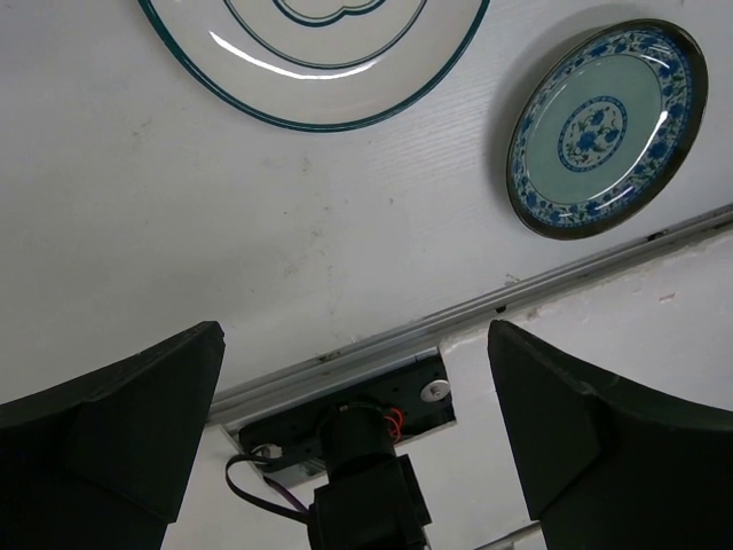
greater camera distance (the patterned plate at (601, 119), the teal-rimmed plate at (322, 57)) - the patterned plate
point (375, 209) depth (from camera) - 31 centimetres
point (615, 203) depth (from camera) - 35 centimetres
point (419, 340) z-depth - 40 centimetres
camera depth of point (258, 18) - 22 centimetres
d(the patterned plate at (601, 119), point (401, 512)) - 30 centimetres
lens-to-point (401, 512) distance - 30 centimetres
